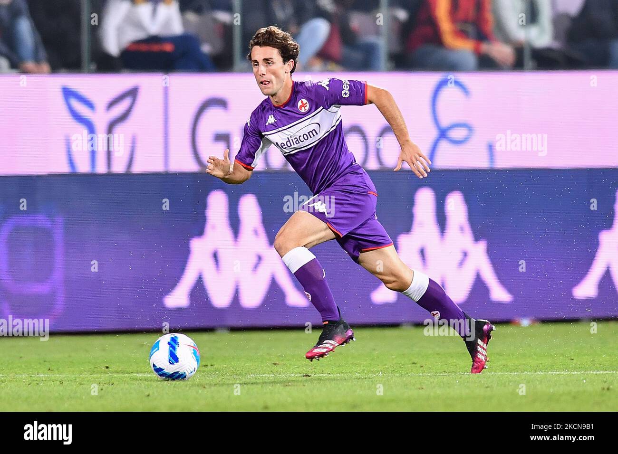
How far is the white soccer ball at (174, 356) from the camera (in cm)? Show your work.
Edge pixels: (148, 356), (200, 356)
Actual size ≈ 31.2 cm
Apparent size = 200 − 148 = 52 px
Focal length ≈ 1030 px
Distance = focal length × actual size ÷ apparent size = 1030 × 31.2 ÷ 52 = 618.0 cm
